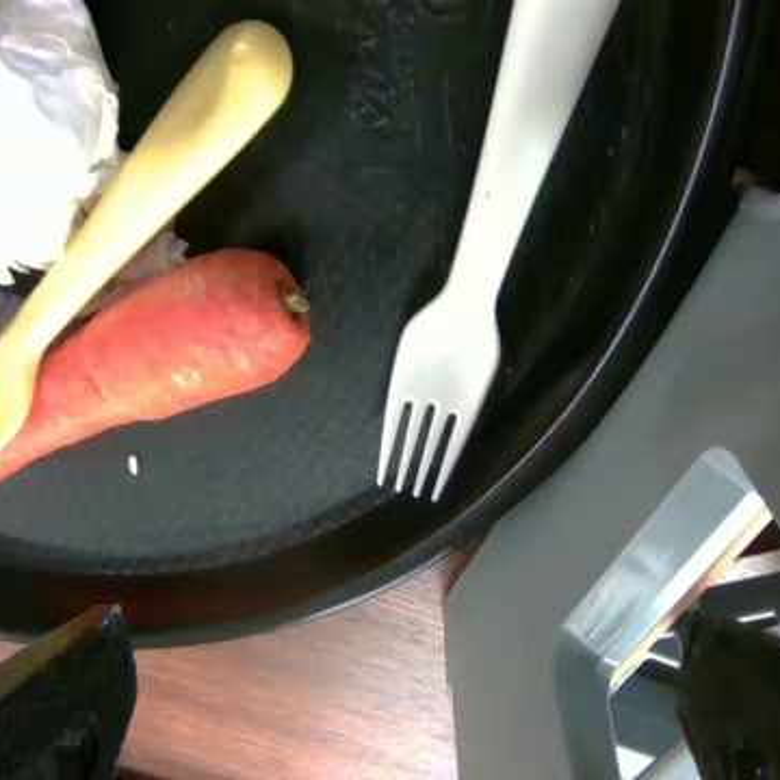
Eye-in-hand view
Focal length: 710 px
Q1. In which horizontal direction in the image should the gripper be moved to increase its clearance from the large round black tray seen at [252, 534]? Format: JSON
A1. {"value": "right"}

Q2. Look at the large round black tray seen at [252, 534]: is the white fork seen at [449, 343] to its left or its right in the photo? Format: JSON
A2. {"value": "right"}

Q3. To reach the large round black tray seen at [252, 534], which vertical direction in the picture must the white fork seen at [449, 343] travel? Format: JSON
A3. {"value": "down"}

